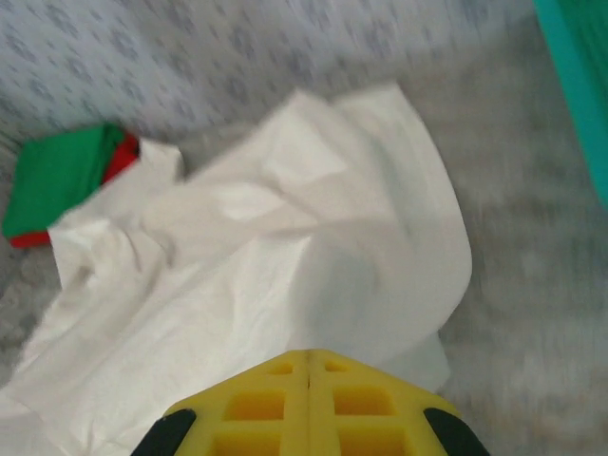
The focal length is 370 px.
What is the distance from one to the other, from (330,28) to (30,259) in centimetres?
68.0

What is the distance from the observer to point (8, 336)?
59.0 centimetres

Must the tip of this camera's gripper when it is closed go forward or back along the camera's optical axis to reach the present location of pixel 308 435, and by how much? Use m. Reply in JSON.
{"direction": "back", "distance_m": 0.036}

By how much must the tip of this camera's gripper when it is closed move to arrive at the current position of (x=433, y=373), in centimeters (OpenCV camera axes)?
(9.2, 7.0, 17.5)

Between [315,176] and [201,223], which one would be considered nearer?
[315,176]

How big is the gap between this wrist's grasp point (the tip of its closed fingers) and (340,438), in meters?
0.036

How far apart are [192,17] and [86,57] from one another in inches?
8.24

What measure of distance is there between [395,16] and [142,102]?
440 millimetres

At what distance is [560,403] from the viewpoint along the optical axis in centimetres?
22.9

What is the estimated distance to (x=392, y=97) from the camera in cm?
44.8

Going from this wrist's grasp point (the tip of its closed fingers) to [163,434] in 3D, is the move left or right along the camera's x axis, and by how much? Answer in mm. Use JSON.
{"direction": "left", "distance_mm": 23}

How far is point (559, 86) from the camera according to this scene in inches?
13.72

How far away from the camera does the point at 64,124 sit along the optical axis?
28.53 inches

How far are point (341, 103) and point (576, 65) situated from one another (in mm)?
300

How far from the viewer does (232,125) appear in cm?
60.2

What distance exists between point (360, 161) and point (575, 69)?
209 millimetres

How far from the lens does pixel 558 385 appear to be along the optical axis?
0.234m

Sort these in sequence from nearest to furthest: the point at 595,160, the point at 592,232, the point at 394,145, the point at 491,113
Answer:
the point at 595,160 → the point at 592,232 → the point at 491,113 → the point at 394,145

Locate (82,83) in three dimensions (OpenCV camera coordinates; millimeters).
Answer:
(-379, -247, 623)

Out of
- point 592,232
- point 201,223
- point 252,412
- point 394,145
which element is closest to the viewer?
point 252,412

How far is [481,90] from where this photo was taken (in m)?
0.391

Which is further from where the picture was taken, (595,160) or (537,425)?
(537,425)

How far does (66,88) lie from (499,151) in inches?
27.15

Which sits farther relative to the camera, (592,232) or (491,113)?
(491,113)

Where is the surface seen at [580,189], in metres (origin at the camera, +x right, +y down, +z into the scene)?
(0.218, -0.031, 0.290)

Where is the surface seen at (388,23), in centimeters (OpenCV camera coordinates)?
(10.2, -25.4, 45.5)

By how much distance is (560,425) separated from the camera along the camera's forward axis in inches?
8.82
